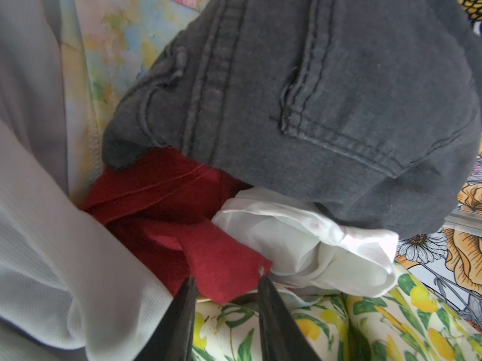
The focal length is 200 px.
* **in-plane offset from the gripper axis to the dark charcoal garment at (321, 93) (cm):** right by 4, up by 8
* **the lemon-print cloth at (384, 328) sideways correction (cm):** right by 9
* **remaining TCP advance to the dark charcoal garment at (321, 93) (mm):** 25
